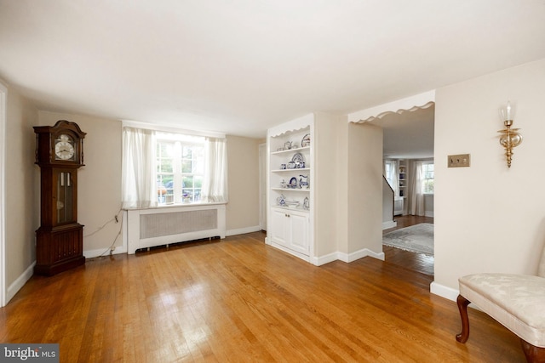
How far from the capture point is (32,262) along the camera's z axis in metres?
2.95

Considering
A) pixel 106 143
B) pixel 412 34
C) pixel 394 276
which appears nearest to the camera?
pixel 412 34

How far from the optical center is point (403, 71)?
2031 mm

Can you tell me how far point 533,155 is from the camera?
74.2 inches

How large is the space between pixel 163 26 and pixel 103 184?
10.9ft

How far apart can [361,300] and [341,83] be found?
2346 mm

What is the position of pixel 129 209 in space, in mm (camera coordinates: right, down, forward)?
(-2520, 494, 3787)

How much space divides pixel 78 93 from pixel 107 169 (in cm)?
152

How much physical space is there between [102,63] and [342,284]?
3.43m

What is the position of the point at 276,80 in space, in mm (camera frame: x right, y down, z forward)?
(39, -1038, 2209)

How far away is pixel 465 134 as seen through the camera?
2.26 metres

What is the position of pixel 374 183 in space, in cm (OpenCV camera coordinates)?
(179, 3, 380)

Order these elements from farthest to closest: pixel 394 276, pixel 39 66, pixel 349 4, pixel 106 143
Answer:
1. pixel 106 143
2. pixel 394 276
3. pixel 39 66
4. pixel 349 4

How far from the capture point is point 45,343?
1.70 m

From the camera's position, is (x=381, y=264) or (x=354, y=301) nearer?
(x=354, y=301)

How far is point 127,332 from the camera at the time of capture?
1.83m

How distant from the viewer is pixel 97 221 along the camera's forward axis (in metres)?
3.63

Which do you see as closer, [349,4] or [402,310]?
[349,4]

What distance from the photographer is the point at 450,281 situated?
2.37 m

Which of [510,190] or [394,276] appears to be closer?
[510,190]

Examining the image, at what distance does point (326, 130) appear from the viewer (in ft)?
11.3

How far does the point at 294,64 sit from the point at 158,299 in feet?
9.05

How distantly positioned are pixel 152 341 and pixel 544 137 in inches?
145
